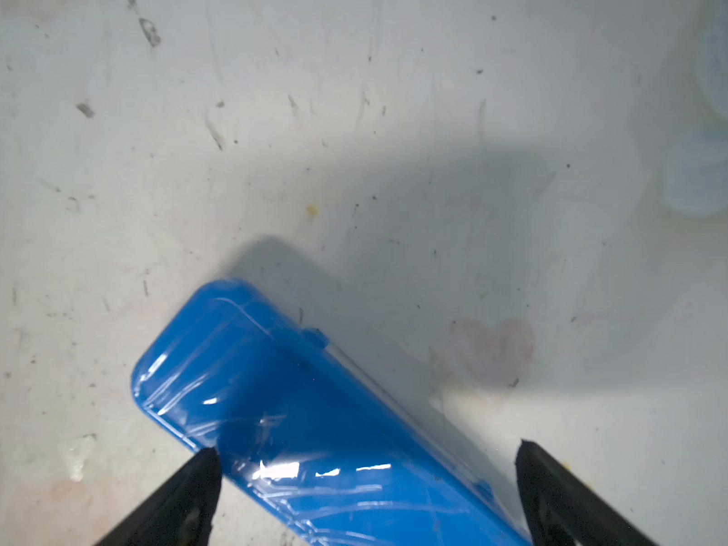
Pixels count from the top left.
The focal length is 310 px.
The blue plastic case near x=321, y=426: less than 6.2 cm from camera?
Answer:
no
Find the distance between the surface at x=204, y=266 and the camera. In cm, please.
Answer:
11.1
What's the camera's distance to the surface at x=199, y=128 (cm)?
Answer:
10.8
Of the surface at x=605, y=36 and the surface at x=321, y=511, is the latter farther from the camera?
Answer:
no
Camera-to-surface at x=445, y=309 range (cm)?
Answer:
11.9
Distance of the blue plastic case near x=321, y=426 relative to the surface at x=204, y=266 (cm)?
Answer:
6.6
